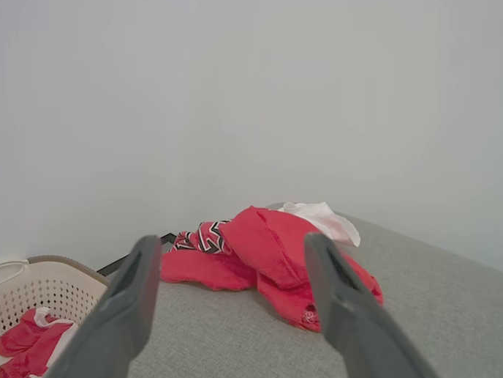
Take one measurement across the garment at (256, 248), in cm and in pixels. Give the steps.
Physical size ≈ 8.5 cm
Edges: (242, 290), (270, 210)
Size in pixels = √((270 - 242)² + (290 - 210)²) = 85 px
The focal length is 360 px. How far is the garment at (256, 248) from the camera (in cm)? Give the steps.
Distance from the camera = focal length × physical size / size in pixels = 360 × 8.5 / 85 = 36.0 cm
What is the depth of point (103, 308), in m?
0.075
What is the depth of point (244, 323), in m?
0.326
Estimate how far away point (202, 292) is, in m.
0.358
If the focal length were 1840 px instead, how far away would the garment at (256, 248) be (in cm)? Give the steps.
Distance from the camera = focal length × physical size / size in pixels = 1840 × 8.5 / 85 = 184.0 cm
